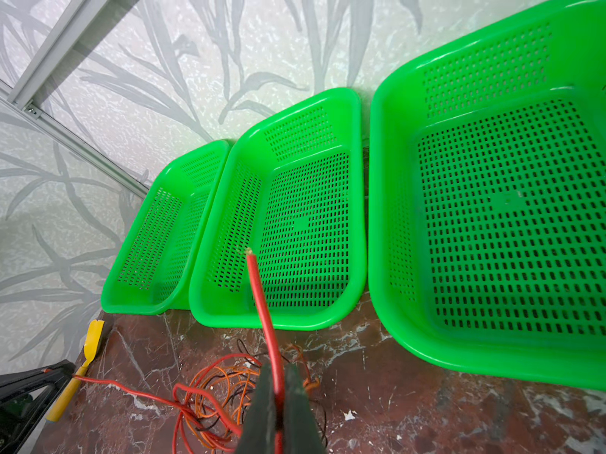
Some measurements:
Could you estimate how far pixel <188, 98> is from the camera? [cm] Round it.
Roughly 51 cm.
Need to know the nearer one: pixel <248, 237> or pixel <169, 254>.
Pixel <248, 237>.
How far is pixel <314, 216> to pixel <169, 254>? [cm] Round it.
Roughly 39 cm.
For pixel <159, 160> and pixel <314, 216>, which is farther from the camera?
Pixel <159, 160>.
